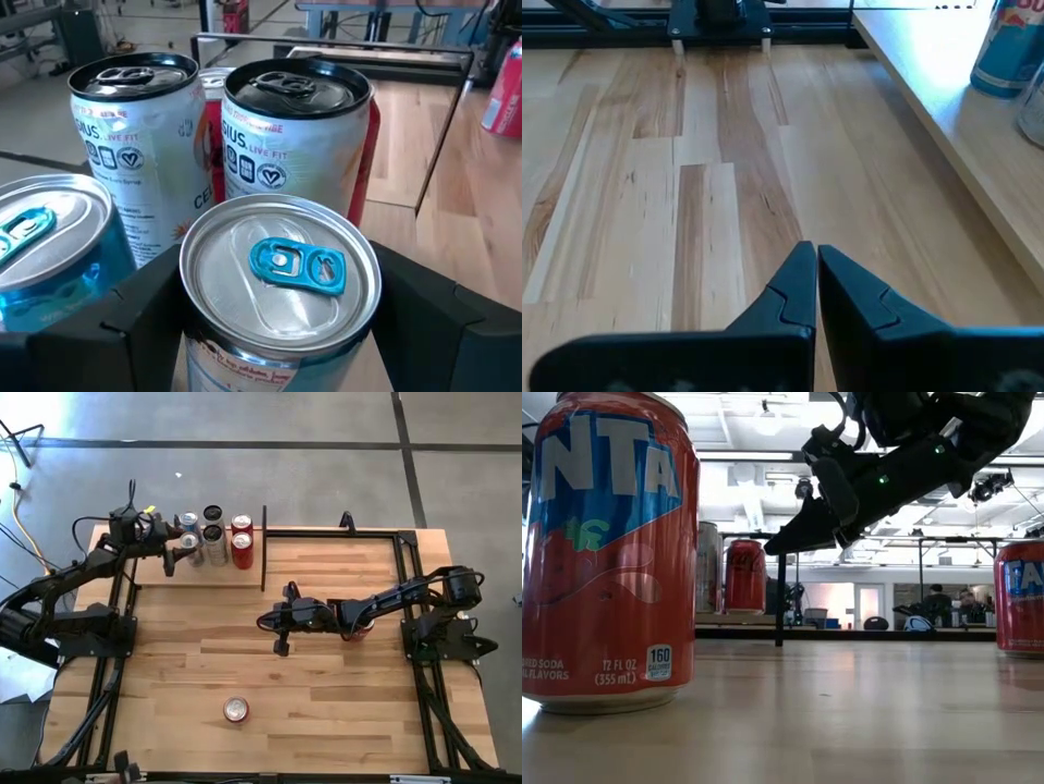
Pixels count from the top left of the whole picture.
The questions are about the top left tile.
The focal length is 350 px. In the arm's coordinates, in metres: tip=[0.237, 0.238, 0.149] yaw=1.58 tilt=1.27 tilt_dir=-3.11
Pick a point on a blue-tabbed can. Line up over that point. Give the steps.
Blue-tabbed can: pixel (15, 235)
Spot straight below the gripper: (274, 260)
Offset right in the image ~ -0.079 m
Offset up in the image ~ 0.004 m
Image right, in the arm's axes = (cos(yaw), sin(yaw)) = (cos(1.58), sin(1.58)) = (-0.009, 1.000)
Image up, in the arm's axes = (-sin(yaw), cos(yaw)) = (-1.000, -0.009)
Move = offset right * image right + offset up * image up = -0.079 * (-0.009, 1.000) + 0.004 * (-1.000, -0.009) = (-0.003, -0.079) m
Target = tip + move = (0.237, 0.238) + (-0.003, -0.079) = (0.234, 0.159) m
Distance to move = sqrt((-0.003)**2 + (-0.079)**2) = 0.079 m
Already lined up (within 0.02 m)? 0.079 >= 0.02, so no
